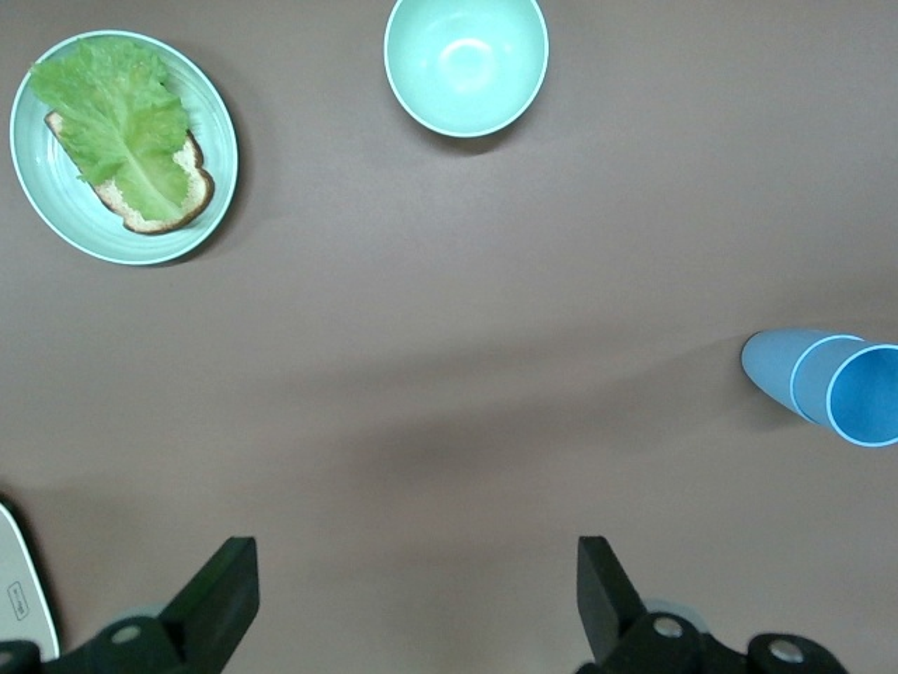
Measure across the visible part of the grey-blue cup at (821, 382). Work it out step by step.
Physical size ≈ 7.7 cm
Opposite edges: (816, 423), (829, 332)
Apparent size = √((829 - 816)² + (423 - 332)²) = 92 px
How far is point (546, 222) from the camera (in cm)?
51.3
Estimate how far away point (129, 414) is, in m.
0.545
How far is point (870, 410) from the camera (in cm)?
44.3
